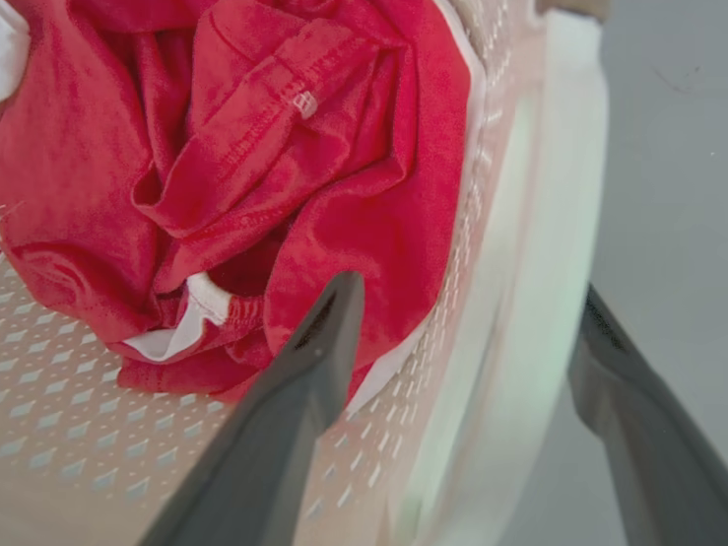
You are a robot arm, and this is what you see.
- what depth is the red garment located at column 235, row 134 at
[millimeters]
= 184
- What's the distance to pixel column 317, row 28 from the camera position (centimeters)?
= 17.4
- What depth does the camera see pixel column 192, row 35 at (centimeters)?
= 19.6
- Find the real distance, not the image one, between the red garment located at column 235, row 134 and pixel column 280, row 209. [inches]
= 1.2
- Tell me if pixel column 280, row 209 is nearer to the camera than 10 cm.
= Nope.
